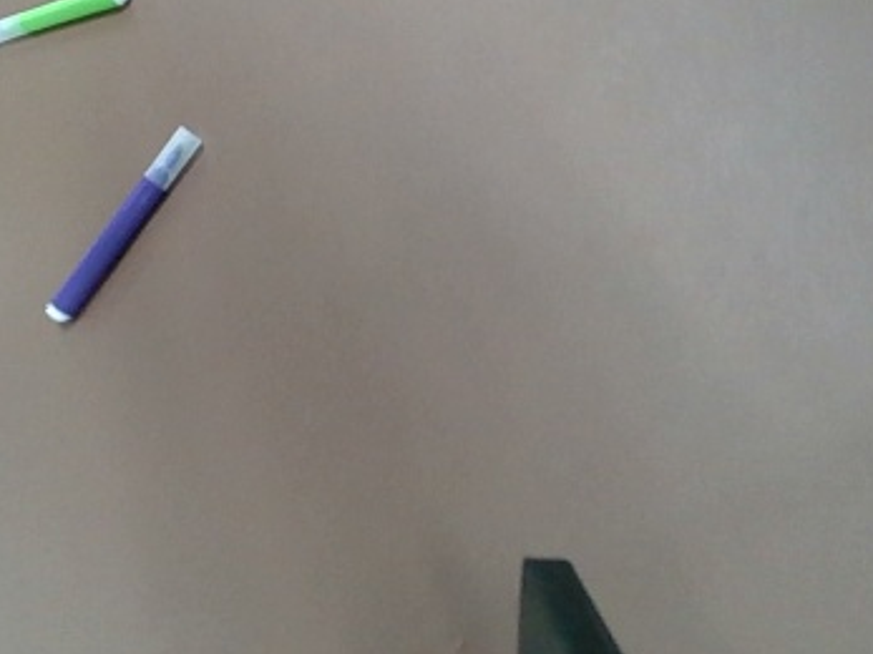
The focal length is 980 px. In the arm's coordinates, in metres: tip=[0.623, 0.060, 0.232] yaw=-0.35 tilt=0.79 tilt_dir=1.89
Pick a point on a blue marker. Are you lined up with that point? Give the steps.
Blue marker: pixel (182, 147)
Where the gripper would land if lowered vertically: (624, 644)
Gap right in the picture ≈ -0.203 m
Gap up in the picture ≈ 0.270 m
Picture right, in the arm's axes = (cos(yaw), sin(yaw)) = (cos(-0.35), sin(-0.35)) = (0.939, -0.343)
Picture up, in the arm's axes = (-sin(yaw), cos(yaw)) = (0.343, 0.939)
Move = gap right × picture right + gap up × picture up = -0.203 × (0.939, -0.343) + 0.270 × (0.343, 0.939) = (-0.098, 0.323) m
New position = tip + move = (0.623, 0.060) + (-0.098, 0.323) = (0.525, 0.383) m
Length of the move = √((-0.098)² + 0.323²) = 0.338 m
Lined up (within 0.02 m)? 0.338 ≥ 0.02, so no
